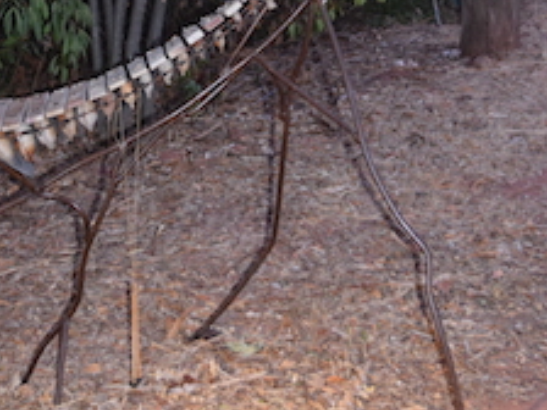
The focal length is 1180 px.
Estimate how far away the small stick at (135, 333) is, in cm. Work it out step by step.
Edges: (133, 279), (136, 387)
Actual size ≈ 34.1 cm
Size in pixels = √((136 − 133)² + (387 − 279)²) = 108 px
Distance from the camera = focal length × actual size / size in pixels = 1180 × 34.1 / 108 = 372.6 cm
